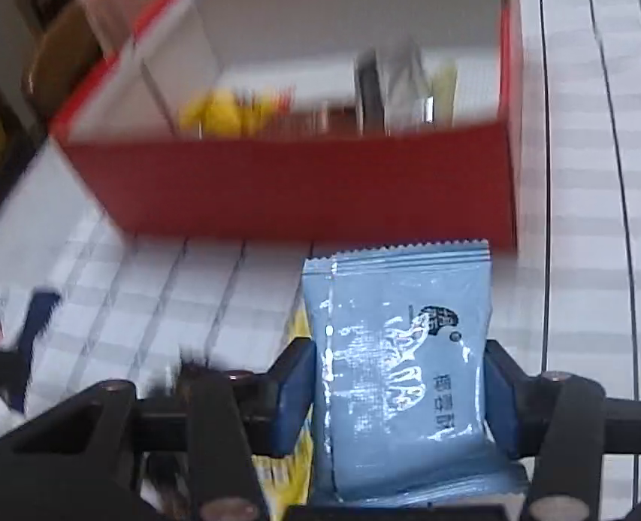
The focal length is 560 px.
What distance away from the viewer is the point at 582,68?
15.01 inches

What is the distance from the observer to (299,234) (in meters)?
0.34

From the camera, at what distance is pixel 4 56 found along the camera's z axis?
6.163 feet

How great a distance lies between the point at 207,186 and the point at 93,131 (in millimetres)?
113

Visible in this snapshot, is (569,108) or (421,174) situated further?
(569,108)

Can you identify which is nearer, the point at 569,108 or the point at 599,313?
the point at 599,313

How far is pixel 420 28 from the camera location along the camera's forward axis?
0.42 metres

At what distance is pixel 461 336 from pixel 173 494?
0.19 meters

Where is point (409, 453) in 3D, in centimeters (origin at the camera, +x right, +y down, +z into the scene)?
(2.0, 4.6, 12.7)

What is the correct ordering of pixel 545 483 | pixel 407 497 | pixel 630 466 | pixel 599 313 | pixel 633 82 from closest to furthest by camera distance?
pixel 545 483 → pixel 407 497 → pixel 630 466 → pixel 599 313 → pixel 633 82

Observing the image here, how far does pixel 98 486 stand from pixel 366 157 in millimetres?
217

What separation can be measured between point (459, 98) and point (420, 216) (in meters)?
0.15

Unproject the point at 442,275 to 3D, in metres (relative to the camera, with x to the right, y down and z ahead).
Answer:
(0.033, 0.004, 0.150)

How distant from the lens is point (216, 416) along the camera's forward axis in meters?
0.08

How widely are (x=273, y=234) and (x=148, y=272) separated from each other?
103 millimetres

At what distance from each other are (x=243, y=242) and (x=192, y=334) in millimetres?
70

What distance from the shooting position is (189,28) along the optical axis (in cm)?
45.2

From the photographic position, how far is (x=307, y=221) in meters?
0.32

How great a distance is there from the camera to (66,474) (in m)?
0.06

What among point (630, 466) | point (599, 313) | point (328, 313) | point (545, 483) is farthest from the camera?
point (599, 313)

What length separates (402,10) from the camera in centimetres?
41.4

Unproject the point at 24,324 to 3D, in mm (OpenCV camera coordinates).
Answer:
(-223, 50, 377)

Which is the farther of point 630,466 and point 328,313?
point 630,466
